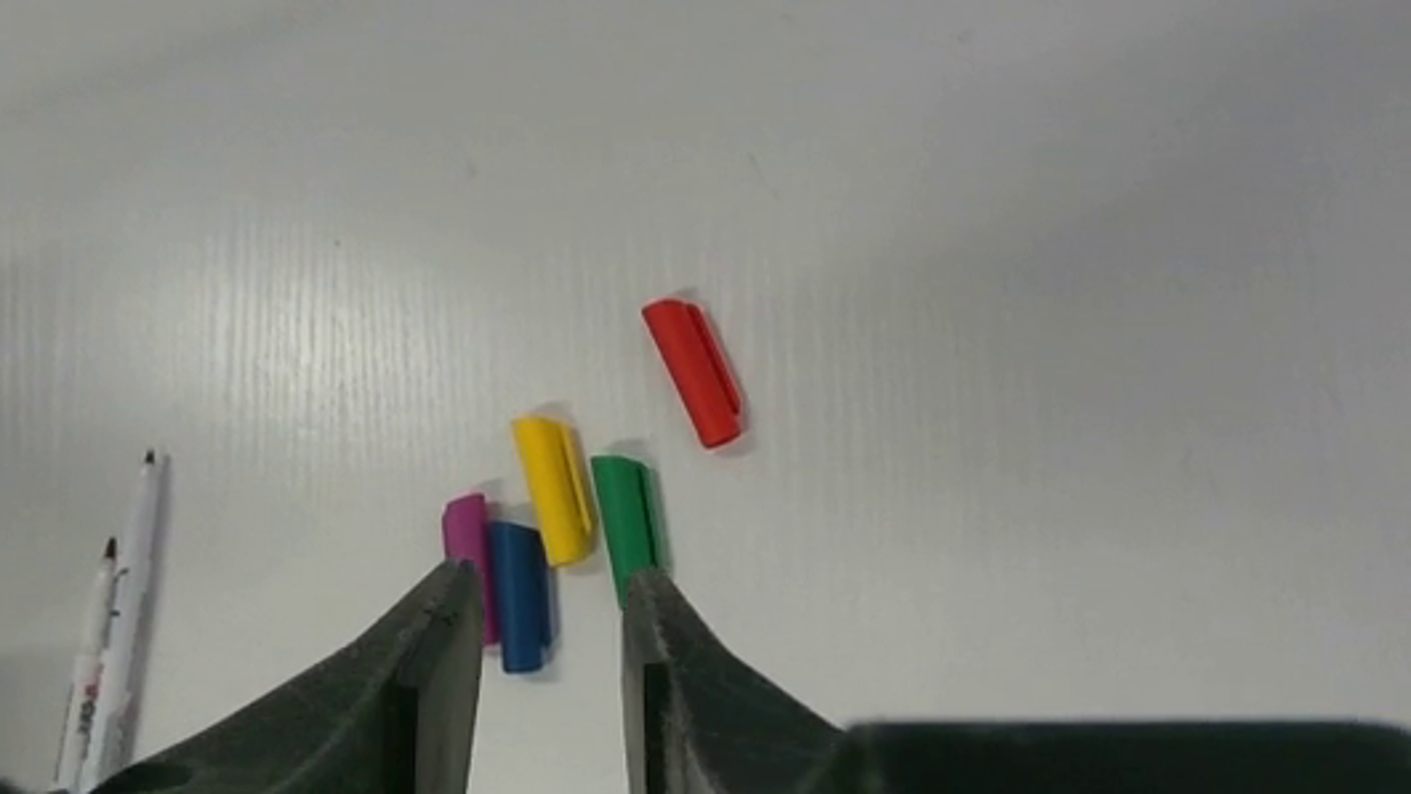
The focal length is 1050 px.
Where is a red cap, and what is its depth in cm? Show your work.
Position in the image: (680, 326)
Edge pixels: (666, 299), (731, 439)
Size in the image = sqrt((731 - 666)^2 + (439 - 299)^2) = 154 px
Physical size ≈ 4.1 cm
Distance from the camera = focal length * physical size / size in the image = 1050 * 4.1 / 154 = 28.0 cm
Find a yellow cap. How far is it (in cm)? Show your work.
Position in the image: (549, 451)
Edge pixels: (539, 416), (578, 560)
Size in the image = sqrt((578 - 539)^2 + (560 - 416)^2) = 149 px
Physical size ≈ 4.0 cm
Distance from the camera = focal length * physical size / size in the image = 1050 * 4.0 / 149 = 28.2 cm
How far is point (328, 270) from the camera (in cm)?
31.9
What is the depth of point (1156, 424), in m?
0.252
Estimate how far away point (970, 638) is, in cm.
25.9
